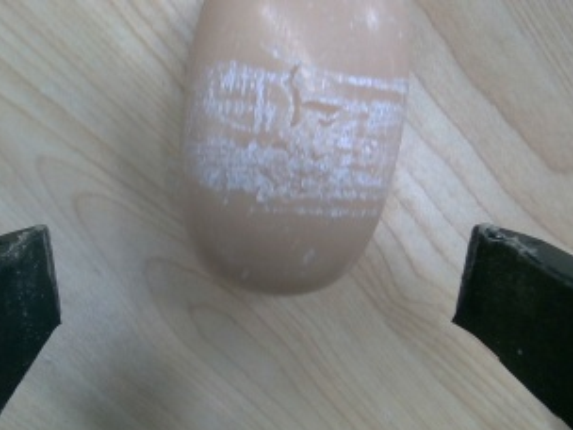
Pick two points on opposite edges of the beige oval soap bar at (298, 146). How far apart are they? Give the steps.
Physical size ≈ 5.5 cm
Edges: (183, 146), (398, 146)
Size in pixels = 398 - 183 = 215 px
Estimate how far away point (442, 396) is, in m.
0.151
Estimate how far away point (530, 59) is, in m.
0.122
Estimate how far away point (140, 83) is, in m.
0.120
